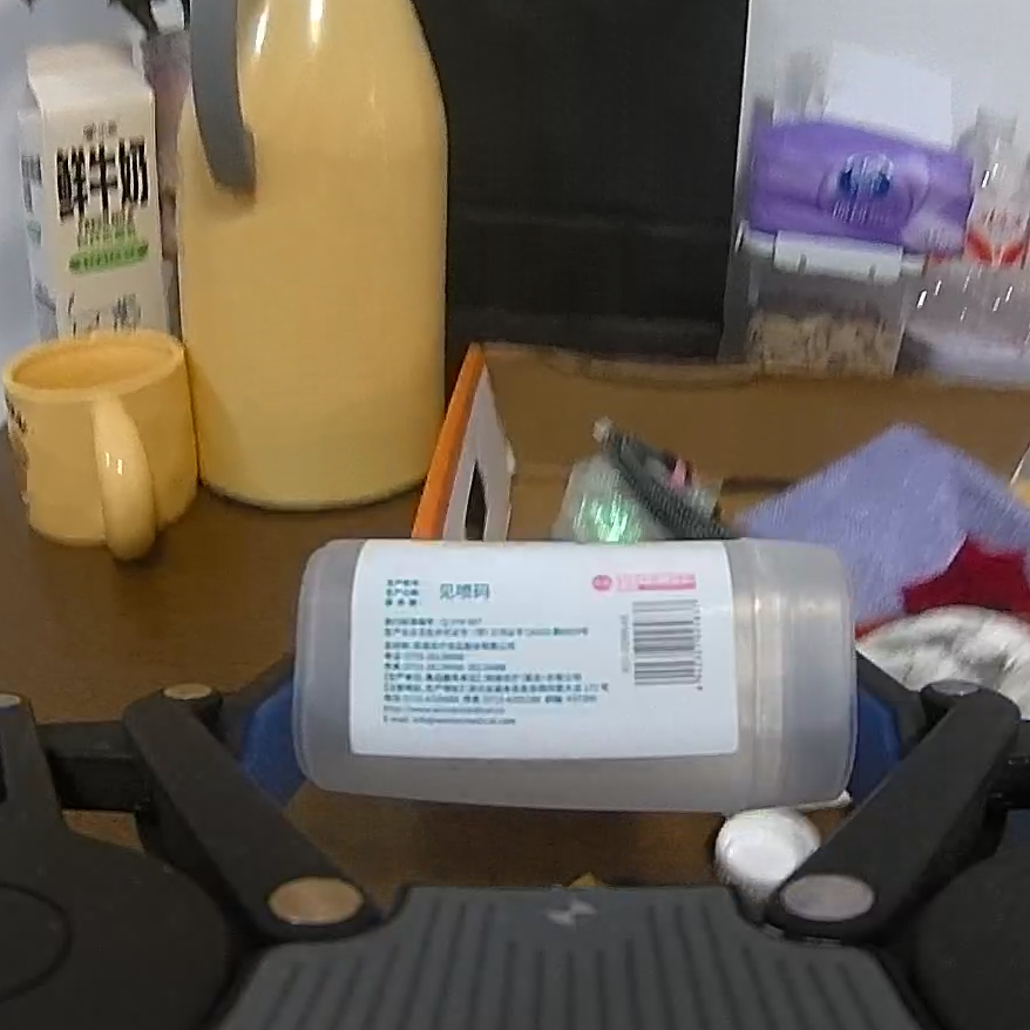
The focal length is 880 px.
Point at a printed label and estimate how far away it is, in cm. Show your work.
Position in the image: (551, 649)
Endpoints: (351, 650), (735, 653)
Size in the image = sqrt((735 - 351)^2 + (653 - 650)^2) = 384 px
Actual size ≈ 5.2 cm
Distance = focal length * actual size / size in the image = 880 * 5.2 / 384 = 11.9 cm
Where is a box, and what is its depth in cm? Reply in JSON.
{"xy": [88, 130], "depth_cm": 41.7}
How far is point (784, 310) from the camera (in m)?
0.53
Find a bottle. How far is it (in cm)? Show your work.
Position in the image: (682, 675)
Endpoints: (574, 544), (574, 808)
Size in the image = 808 - 544 = 264 px
Actual size ≈ 3.6 cm
Distance = focal length * actual size / size in the image = 880 * 3.6 / 264 = 12.0 cm
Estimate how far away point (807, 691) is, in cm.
11.1
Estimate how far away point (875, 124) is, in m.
0.52
